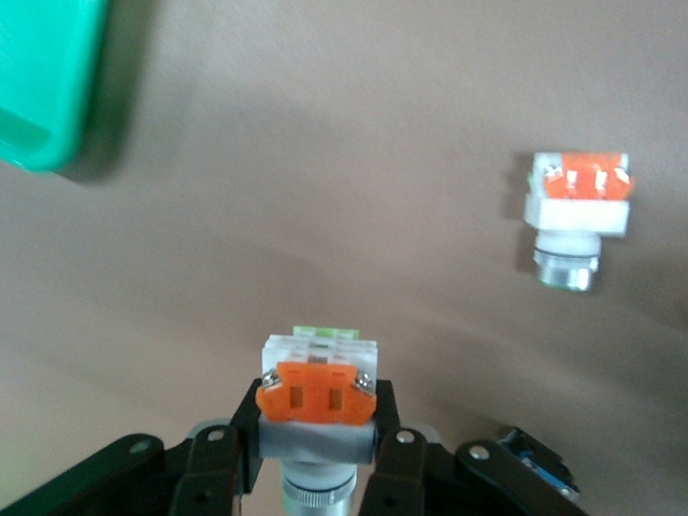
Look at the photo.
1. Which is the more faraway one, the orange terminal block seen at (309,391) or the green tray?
The green tray.
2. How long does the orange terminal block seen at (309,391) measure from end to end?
Roughly 3.5 cm.
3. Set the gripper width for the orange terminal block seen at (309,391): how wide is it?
Roughly 1.8 cm.
